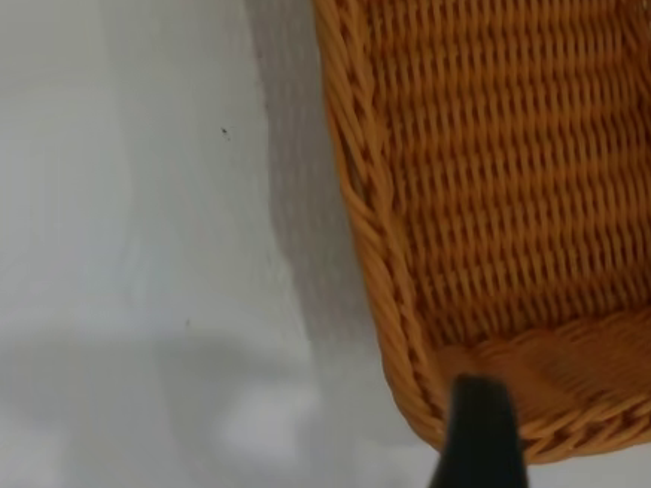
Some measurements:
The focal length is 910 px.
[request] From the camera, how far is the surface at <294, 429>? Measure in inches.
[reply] 14.6 in
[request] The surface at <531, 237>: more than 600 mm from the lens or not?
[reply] no
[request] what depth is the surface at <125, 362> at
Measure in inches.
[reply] 14.4 in
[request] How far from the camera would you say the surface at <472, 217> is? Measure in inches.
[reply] 14.9 in
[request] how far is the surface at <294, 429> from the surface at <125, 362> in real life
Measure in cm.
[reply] 7.2 cm
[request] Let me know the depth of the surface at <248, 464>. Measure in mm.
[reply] 367 mm
